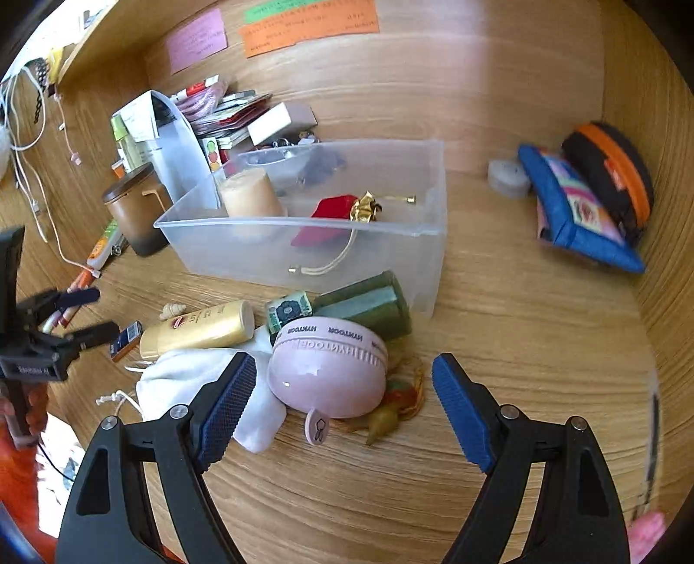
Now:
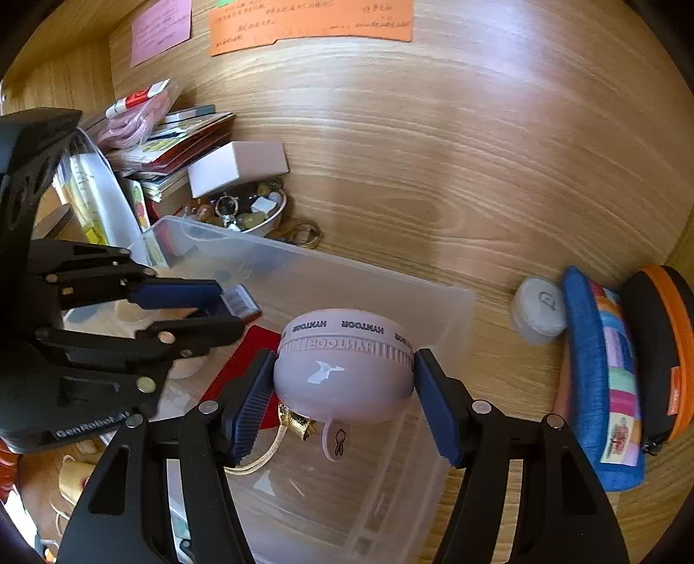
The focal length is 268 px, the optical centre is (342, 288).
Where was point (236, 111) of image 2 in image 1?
[272, 91]
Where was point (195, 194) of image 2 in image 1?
[255, 142]
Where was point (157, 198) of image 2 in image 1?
[229, 146]
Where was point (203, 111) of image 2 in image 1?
[248, 93]
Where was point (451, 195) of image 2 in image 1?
[424, 116]
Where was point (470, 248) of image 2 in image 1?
[448, 149]
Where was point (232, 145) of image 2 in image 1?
[283, 103]
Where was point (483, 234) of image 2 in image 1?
[453, 137]
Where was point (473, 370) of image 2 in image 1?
[467, 210]
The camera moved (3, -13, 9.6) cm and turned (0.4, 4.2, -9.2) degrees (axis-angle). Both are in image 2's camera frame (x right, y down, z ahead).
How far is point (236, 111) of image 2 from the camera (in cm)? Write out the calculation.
Match in image 1: (272, 91)
Lens distortion: too large to triangulate
Estimated depth ≈ 22.3 cm
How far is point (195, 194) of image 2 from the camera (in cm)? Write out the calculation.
Match in image 1: (255, 142)
Lens distortion: too large to triangulate
Estimated depth ≈ 22.0 cm
